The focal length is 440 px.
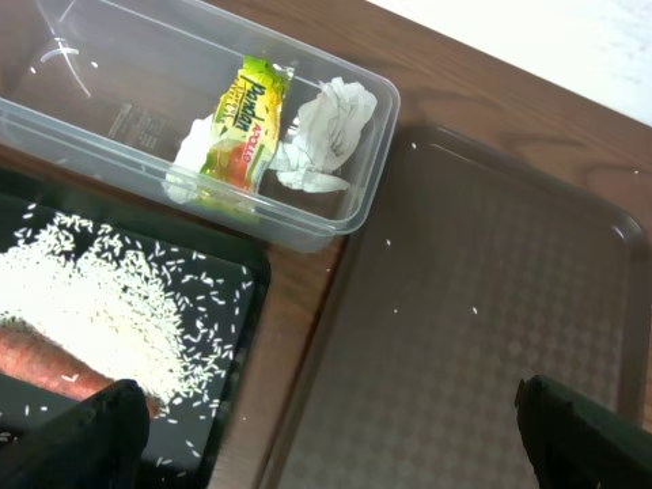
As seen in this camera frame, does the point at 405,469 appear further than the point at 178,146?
No

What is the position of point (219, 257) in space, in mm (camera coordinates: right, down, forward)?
(-88, 11, 366)

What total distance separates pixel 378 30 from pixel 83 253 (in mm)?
366

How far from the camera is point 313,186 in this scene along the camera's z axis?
376mm

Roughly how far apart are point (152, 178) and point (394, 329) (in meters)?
0.23

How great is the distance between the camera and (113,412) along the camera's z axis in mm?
84

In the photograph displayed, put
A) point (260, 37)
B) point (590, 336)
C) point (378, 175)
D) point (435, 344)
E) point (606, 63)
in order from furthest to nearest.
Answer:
point (606, 63) > point (590, 336) > point (435, 344) > point (260, 37) > point (378, 175)

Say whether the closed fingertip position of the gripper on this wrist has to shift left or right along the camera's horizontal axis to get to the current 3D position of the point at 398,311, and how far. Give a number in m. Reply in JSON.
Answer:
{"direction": "right", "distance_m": 0.063}

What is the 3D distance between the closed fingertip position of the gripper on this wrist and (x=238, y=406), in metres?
0.27

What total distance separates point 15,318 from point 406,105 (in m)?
0.39

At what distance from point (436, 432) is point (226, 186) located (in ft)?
0.84

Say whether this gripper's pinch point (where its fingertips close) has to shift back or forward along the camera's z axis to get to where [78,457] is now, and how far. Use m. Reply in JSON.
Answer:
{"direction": "back", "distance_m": 0.021}

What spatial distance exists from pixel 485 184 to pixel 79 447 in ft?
1.41

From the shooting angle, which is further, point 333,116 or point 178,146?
point 178,146

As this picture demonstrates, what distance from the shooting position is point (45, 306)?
32.9 centimetres

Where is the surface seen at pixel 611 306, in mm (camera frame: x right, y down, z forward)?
(281, 61, 428)

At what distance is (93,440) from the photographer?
0.255ft

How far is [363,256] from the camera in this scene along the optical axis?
0.39 metres

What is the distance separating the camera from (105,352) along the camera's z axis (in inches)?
12.91

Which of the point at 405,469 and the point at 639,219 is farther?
the point at 639,219

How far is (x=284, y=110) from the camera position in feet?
1.19

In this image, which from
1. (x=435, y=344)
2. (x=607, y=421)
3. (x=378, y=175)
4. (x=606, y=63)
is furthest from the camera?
(x=606, y=63)

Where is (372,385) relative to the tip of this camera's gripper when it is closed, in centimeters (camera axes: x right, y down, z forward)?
(3.9, 8.1, 26.5)

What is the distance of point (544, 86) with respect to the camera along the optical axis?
499 mm

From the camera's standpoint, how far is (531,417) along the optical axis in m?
0.09

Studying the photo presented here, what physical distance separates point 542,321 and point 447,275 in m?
0.10

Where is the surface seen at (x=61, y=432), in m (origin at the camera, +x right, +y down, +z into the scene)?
(-0.042, 0.030, 0.071)
